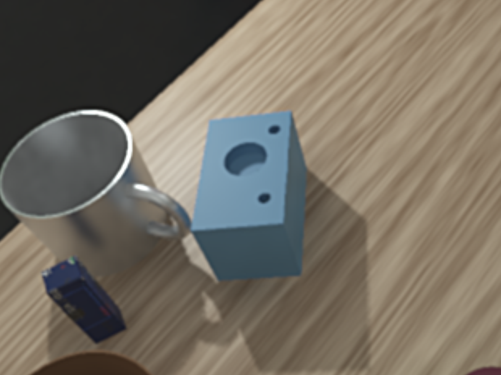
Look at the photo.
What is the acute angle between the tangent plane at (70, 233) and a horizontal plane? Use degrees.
89
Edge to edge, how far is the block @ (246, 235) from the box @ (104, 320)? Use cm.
7
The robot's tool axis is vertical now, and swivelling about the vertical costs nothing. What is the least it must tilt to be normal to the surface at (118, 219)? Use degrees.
88
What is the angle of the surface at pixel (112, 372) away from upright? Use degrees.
1
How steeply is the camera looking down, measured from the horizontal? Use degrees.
48
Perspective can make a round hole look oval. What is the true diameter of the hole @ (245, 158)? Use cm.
3
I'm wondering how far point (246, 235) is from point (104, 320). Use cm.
11
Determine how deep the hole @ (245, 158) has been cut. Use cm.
1
